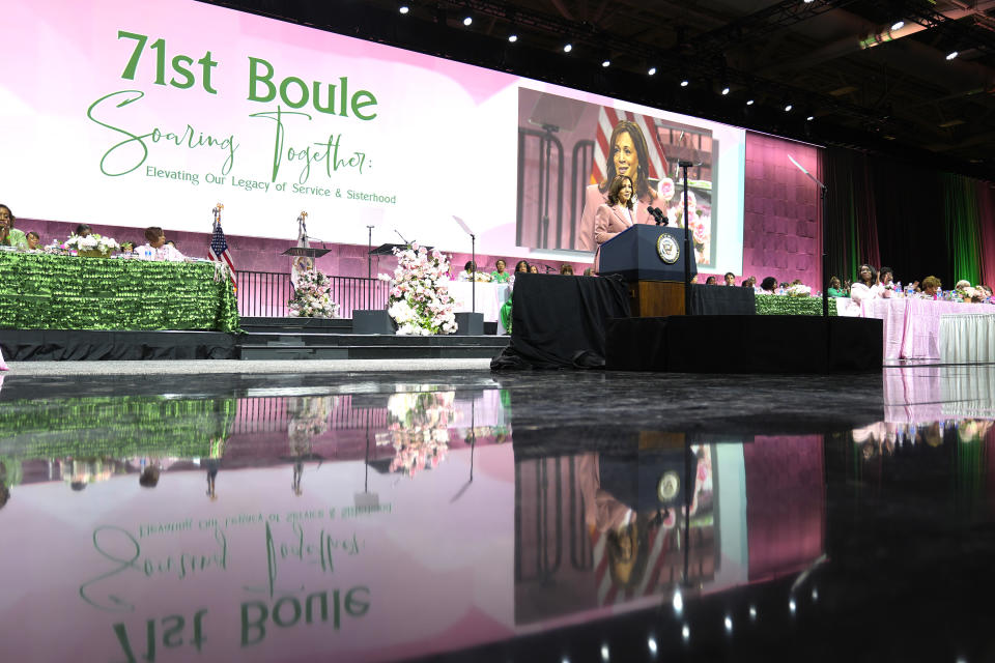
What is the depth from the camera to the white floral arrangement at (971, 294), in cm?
778.7
